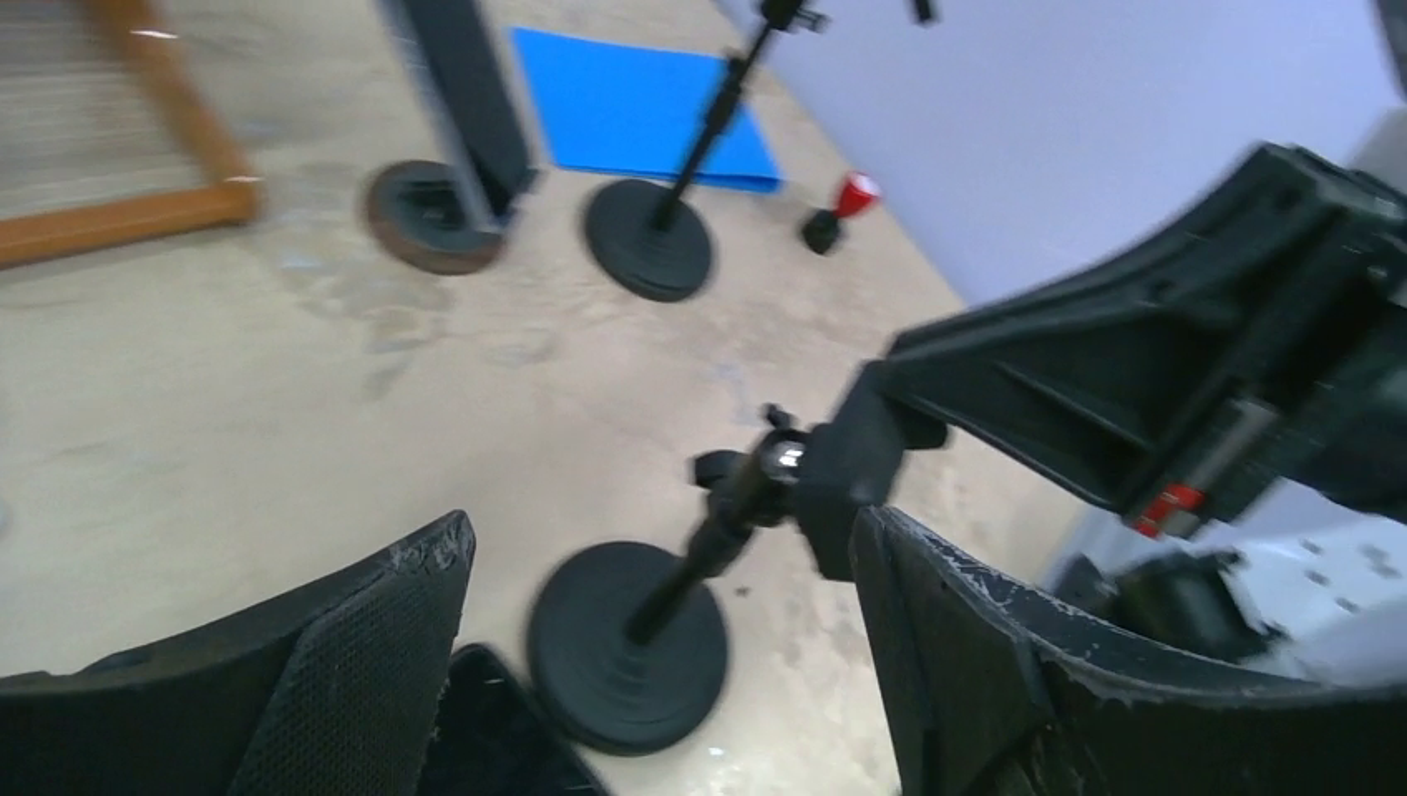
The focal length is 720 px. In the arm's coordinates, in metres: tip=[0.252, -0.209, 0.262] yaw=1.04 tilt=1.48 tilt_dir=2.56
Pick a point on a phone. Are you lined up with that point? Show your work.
Phone: pixel (495, 755)
Going straight down, the gripper lands at: (440, 743)
Offset right in the picture ≈ 0.024 m
Offset up in the picture ≈ -0.004 m
Picture right, in the arm's axes = (cos(yaw), sin(yaw)) = (cos(1.04), sin(1.04)) = (0.506, 0.862)
Picture up, in the arm's axes = (-sin(yaw), cos(yaw)) = (-0.862, 0.506)
Move = offset right · picture right + offset up · picture up = 0.024 · (0.506, 0.862) + (-0.004) · (-0.862, 0.506) = (0.016, 0.019) m
Goal = tip + move = (0.252, -0.209) + (0.016, 0.019) = (0.268, -0.190) m
Distance to move = √(0.016² + 0.019²) = 0.025 m
Lined up (within 0.02 m)? 0.025 ≥ 0.02, so no
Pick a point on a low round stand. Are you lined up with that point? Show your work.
Low round stand: pixel (412, 211)
Going straight down, the gripper lands at: (440, 743)
Offset right in the picture ≈ -0.087 m
Offset up in the picture ≈ 0.298 m
Picture right, in the arm's axes = (cos(yaw), sin(yaw)) = (cos(1.04), sin(1.04)) = (0.506, 0.862)
Picture up, in the arm's axes = (-sin(yaw), cos(yaw)) = (-0.862, 0.506)
Move = offset right · picture right + offset up · picture up = -0.087 · (0.506, 0.862) + 0.298 · (-0.862, 0.506) = (-0.301, 0.076) m
Goal = tip + move = (0.252, -0.209) + (-0.301, 0.076) = (-0.049, -0.133) m
Distance to move = √((-0.301)² + 0.076²) = 0.310 m
Lined up (within 0.02 m)? 0.310 ≥ 0.02, so no
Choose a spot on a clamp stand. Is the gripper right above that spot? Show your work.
Clamp stand: pixel (647, 232)
Going straight down, the gripper lands at: (440, 743)
Offset right in the picture ≈ 0.070 m
Offset up in the picture ≈ 0.355 m
Picture right, in the arm's axes = (cos(yaw), sin(yaw)) = (cos(1.04), sin(1.04)) = (0.506, 0.862)
Picture up, in the arm's axes = (-sin(yaw), cos(yaw)) = (-0.862, 0.506)
Move = offset right · picture right + offset up · picture up = 0.070 · (0.506, 0.862) + 0.355 · (-0.862, 0.506) = (-0.271, 0.240) m
Goal = tip + move = (0.252, -0.209) + (-0.271, 0.240) = (-0.019, 0.031) m
Distance to move = √((-0.271)² + 0.240²) = 0.362 m
Lined up (within 0.02 m)? 0.362 ≥ 0.02, so no
